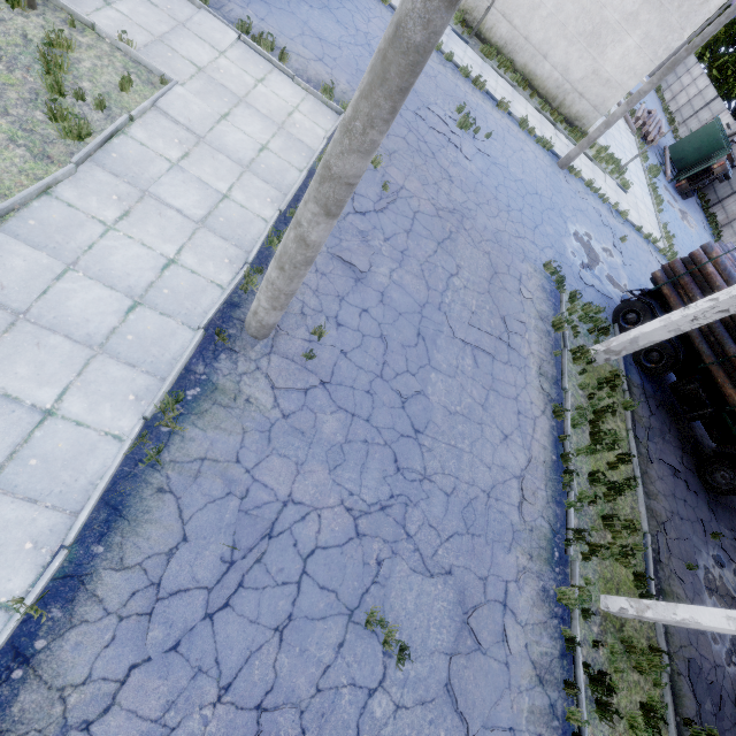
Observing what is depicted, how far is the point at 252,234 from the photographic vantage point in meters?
7.40

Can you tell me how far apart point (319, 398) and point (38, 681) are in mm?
4736

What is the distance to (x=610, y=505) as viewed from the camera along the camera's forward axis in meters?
9.71

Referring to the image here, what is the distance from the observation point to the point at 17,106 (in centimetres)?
607

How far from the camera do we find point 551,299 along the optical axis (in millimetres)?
12320

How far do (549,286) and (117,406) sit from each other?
12.6 metres

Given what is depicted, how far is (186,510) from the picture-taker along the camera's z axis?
5051 millimetres

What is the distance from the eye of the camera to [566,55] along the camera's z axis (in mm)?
18375

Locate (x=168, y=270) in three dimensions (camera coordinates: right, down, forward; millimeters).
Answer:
(-3397, -1655, 6266)

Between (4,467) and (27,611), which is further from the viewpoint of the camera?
(4,467)

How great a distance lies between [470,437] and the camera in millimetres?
8203

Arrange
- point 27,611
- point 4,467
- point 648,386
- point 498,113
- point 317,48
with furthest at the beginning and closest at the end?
1. point 498,113
2. point 648,386
3. point 317,48
4. point 4,467
5. point 27,611

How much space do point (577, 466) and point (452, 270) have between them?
6.18m

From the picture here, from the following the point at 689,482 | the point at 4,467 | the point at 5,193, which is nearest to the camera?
the point at 4,467

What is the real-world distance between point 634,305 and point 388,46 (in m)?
14.0

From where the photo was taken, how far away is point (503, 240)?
1222cm

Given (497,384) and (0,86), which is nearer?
(0,86)

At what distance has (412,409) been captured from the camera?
7.70 m

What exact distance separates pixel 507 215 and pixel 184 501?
1313cm

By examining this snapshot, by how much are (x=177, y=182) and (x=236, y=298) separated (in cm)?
257

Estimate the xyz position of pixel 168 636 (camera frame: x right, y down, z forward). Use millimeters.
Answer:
(-2433, 3275, 4488)

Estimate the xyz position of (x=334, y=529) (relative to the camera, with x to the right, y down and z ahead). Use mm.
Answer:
(-552, 2628, 5984)

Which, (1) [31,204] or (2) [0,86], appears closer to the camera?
(1) [31,204]
